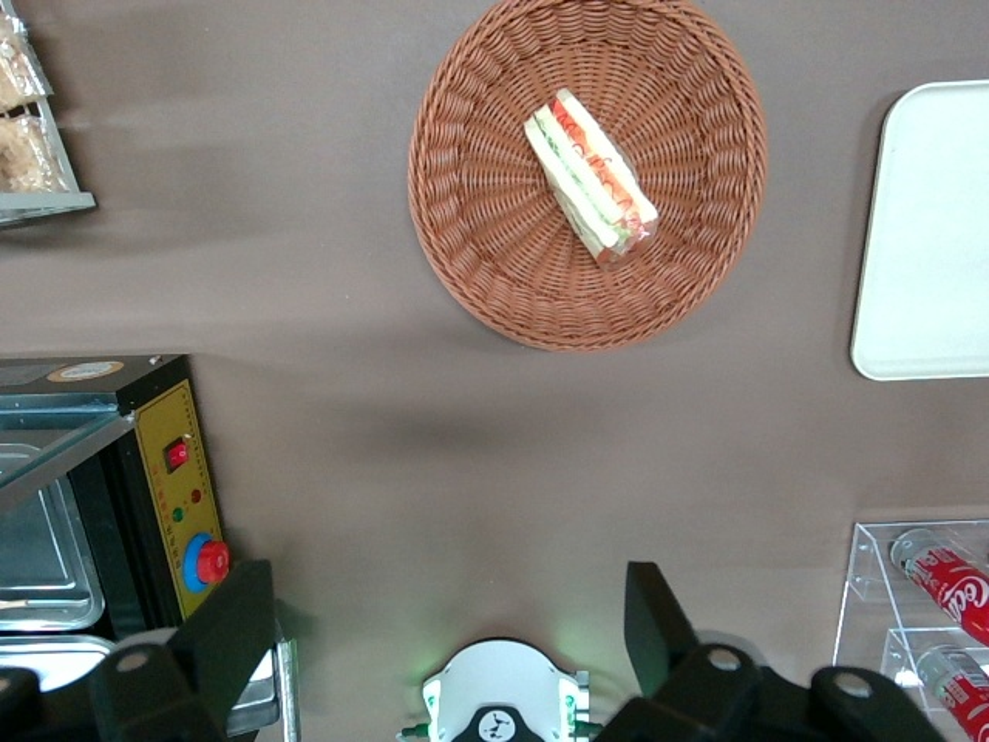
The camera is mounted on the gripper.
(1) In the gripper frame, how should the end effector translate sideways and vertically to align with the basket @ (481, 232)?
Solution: 0.1 centimeters left and 12.0 centimeters up
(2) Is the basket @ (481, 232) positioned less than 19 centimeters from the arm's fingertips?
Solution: no
